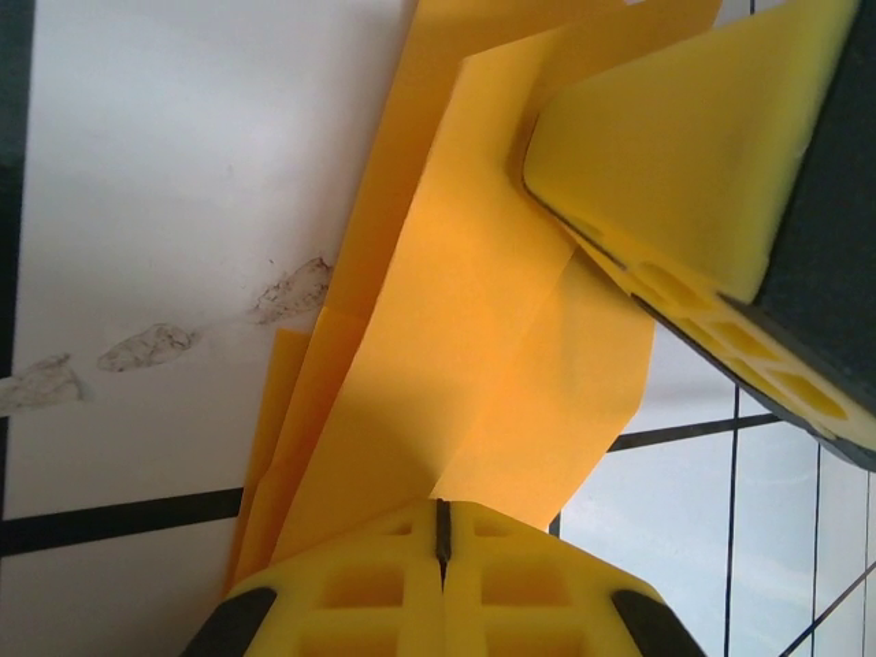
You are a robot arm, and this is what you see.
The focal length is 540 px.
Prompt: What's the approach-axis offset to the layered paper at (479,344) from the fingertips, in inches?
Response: 0.5 in

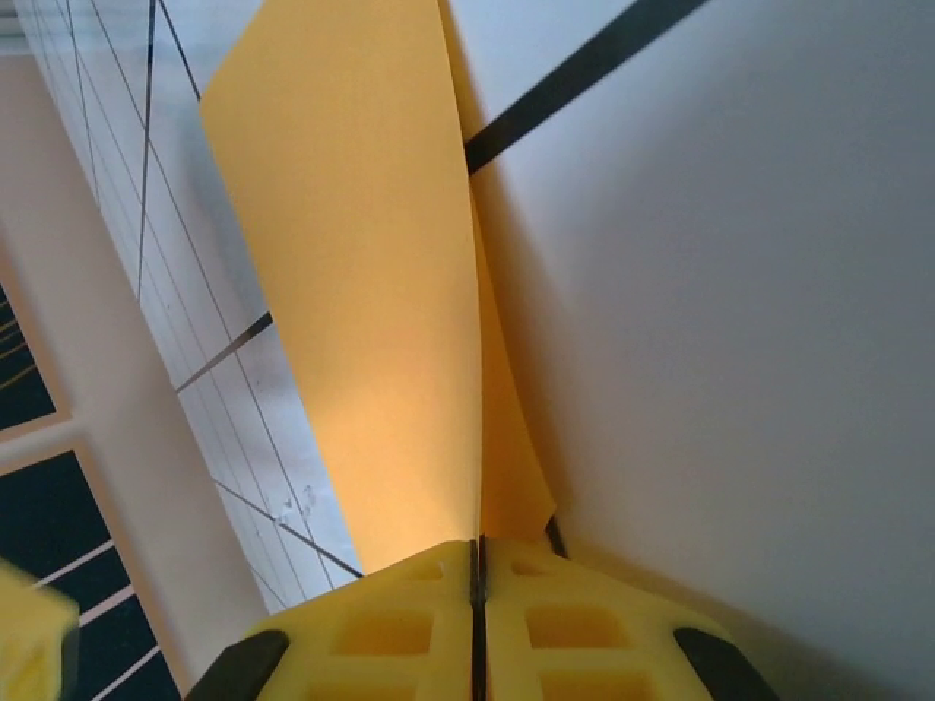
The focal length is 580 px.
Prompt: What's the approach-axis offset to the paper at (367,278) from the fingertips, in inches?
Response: 1.5 in

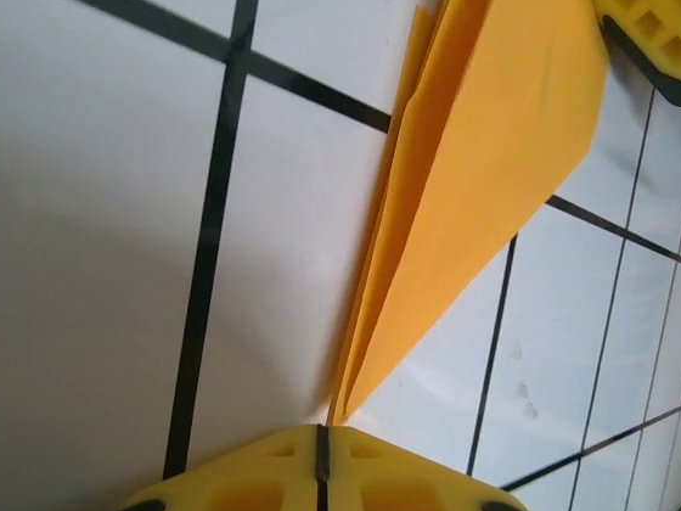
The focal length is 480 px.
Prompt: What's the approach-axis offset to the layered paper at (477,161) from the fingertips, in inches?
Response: 2.1 in

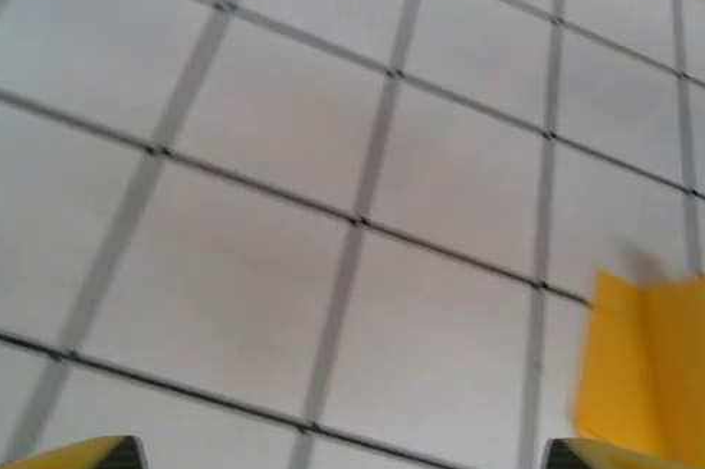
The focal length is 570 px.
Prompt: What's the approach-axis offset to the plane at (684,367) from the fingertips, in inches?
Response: 6.2 in

